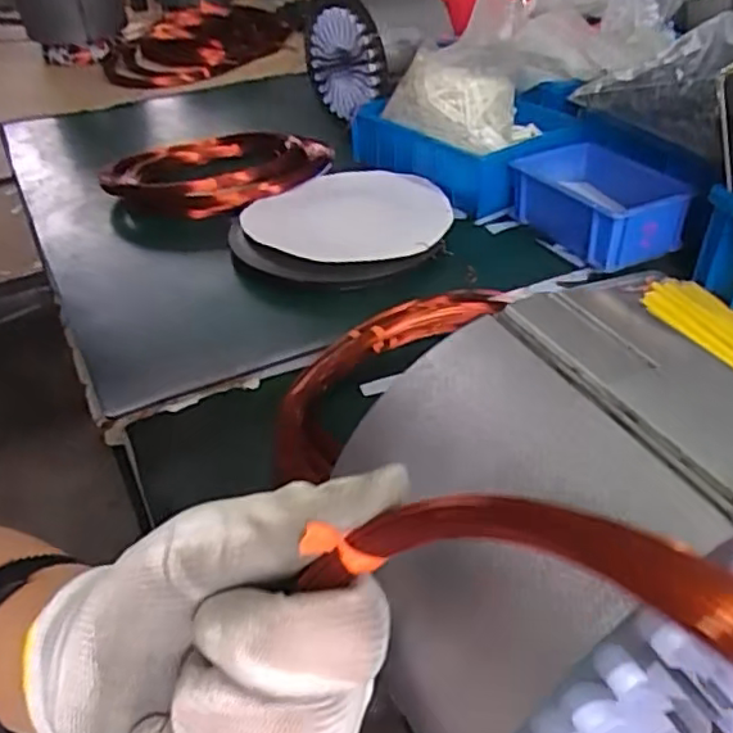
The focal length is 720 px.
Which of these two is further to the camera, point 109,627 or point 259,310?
point 259,310

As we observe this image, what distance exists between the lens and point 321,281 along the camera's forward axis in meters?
0.595

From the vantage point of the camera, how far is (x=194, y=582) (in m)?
0.177

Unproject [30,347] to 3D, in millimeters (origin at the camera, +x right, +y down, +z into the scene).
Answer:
(-980, -53, 2130)

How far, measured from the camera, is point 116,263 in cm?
67.1

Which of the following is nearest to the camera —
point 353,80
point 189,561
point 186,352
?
point 189,561

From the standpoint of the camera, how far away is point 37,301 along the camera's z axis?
2.125m

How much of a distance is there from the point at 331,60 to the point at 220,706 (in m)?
0.829

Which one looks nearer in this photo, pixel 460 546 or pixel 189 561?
pixel 189 561

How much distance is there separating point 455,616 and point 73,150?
1169 millimetres

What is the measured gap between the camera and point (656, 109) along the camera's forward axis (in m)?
0.601

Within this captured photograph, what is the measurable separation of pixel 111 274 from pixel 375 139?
11.84 inches

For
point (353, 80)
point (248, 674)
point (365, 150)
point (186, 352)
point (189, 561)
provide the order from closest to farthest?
point (248, 674), point (189, 561), point (186, 352), point (365, 150), point (353, 80)

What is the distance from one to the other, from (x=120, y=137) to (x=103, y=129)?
0.029 m

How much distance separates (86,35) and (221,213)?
68.3 cm

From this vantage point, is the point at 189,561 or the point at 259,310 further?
the point at 259,310

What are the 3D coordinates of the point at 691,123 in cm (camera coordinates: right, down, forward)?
(26.0, -19.3, 57.8)

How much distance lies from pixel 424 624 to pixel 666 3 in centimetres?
93.1

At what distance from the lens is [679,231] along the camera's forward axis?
1.994ft

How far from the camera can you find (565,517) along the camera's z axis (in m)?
0.139

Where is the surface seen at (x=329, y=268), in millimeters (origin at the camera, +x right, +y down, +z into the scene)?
(-31, -80, 600)

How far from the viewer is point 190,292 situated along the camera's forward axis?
0.617 m

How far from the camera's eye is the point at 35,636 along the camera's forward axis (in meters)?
0.237
